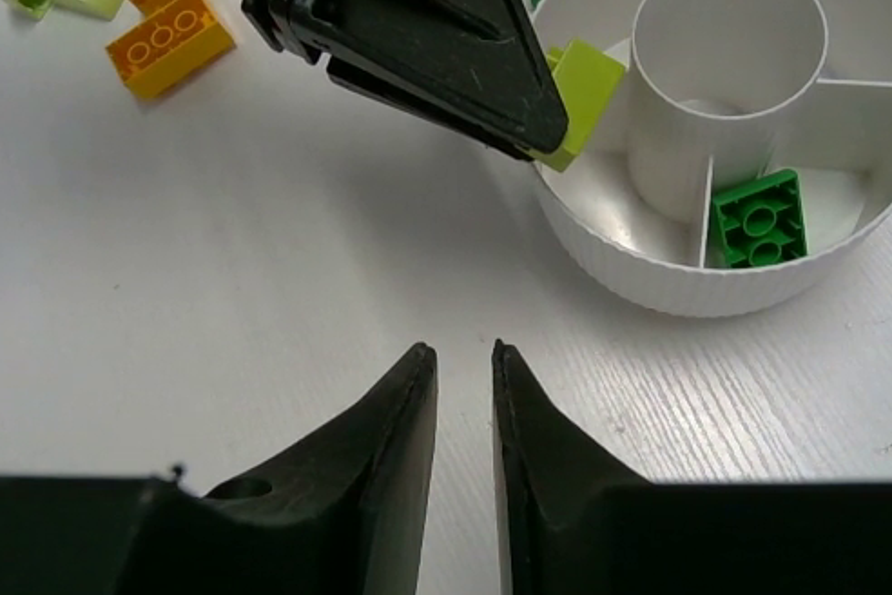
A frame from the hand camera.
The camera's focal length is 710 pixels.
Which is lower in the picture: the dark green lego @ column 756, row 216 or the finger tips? the finger tips
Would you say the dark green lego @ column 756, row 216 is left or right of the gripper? right
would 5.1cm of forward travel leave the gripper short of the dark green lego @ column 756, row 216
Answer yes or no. yes
